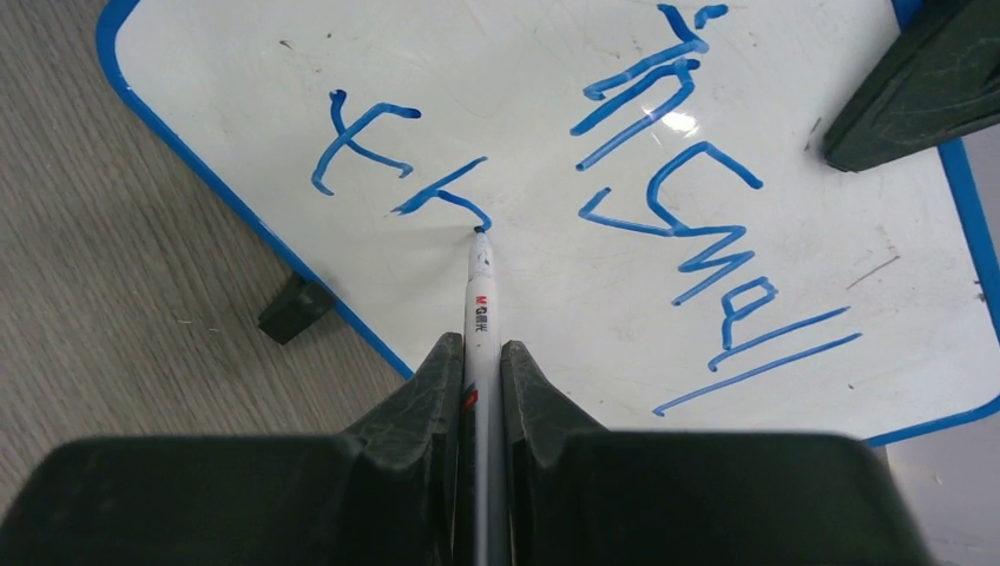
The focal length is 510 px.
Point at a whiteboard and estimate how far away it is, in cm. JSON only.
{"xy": [741, 285], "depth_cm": 18.2}
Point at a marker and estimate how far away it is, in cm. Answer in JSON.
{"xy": [480, 498], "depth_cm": 9.5}
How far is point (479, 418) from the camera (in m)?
0.109
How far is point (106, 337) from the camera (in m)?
0.188
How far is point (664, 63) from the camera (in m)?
0.145
